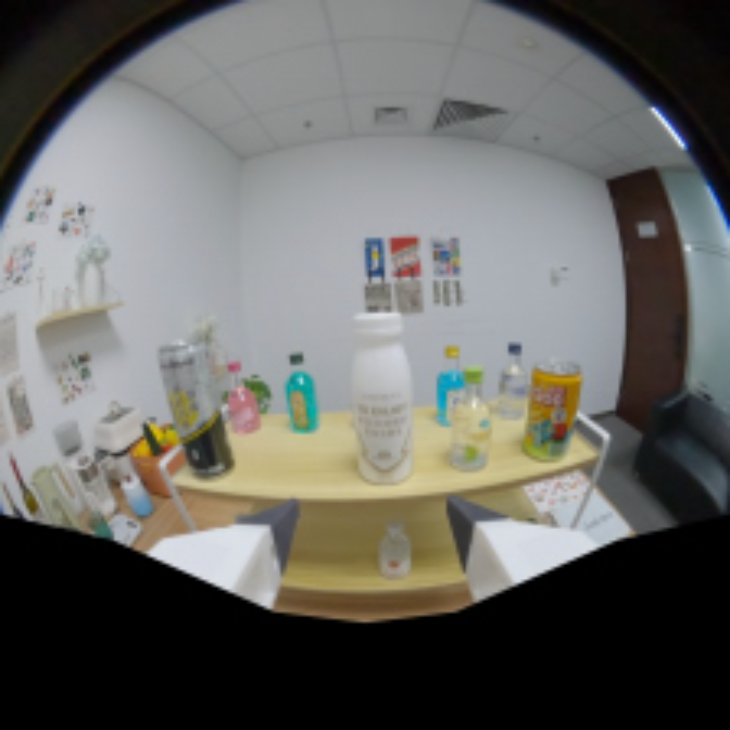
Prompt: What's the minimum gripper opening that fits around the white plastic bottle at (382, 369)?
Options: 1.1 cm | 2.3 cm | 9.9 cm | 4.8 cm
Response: 4.8 cm

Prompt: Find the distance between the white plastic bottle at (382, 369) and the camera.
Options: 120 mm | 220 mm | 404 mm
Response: 220 mm

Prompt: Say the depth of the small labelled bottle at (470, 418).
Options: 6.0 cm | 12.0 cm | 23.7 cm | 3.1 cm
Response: 23.7 cm

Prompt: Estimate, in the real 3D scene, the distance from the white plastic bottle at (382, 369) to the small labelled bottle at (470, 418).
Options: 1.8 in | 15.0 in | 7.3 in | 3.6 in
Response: 3.6 in

